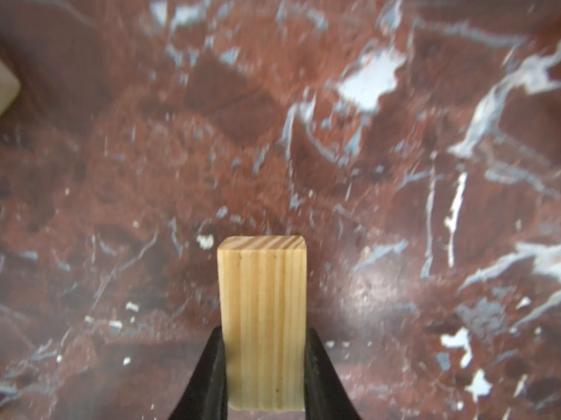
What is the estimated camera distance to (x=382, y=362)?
10.1 centimetres

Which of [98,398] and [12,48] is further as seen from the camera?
[98,398]

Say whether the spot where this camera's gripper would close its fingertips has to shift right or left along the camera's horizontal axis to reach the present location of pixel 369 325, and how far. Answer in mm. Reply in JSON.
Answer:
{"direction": "right", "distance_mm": 40}

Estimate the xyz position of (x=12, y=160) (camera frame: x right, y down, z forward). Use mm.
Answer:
(-100, -17, 84)

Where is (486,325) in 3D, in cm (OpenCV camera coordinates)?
(8.2, 4.3, 9.7)

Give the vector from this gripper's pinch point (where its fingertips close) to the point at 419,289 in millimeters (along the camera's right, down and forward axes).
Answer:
(58, -22, 0)

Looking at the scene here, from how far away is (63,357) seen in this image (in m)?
0.10

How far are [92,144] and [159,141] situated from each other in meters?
0.03

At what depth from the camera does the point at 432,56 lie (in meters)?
0.08

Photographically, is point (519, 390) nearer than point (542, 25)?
No

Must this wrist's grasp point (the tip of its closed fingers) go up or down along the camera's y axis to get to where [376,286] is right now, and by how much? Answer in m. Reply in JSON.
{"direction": "up", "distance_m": 0.023}

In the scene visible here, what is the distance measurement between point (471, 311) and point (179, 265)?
11.7 cm

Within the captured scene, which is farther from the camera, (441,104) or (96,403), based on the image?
(96,403)

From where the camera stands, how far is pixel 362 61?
0.08 m

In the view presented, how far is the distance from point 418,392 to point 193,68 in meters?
0.15

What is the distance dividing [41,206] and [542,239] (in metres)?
0.19

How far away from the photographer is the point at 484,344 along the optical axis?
0.10 m

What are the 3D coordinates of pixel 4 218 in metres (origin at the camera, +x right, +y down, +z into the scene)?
(-0.108, 0.003, 0.088)

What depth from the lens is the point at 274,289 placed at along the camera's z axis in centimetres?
7.8

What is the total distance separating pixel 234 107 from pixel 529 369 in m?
0.15

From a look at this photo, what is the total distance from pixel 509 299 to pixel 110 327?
0.16 meters

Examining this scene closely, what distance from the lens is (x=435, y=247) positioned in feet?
0.30

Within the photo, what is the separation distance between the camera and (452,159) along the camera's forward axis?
84 mm

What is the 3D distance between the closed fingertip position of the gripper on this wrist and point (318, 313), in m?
0.02

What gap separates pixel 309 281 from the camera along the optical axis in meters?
0.09
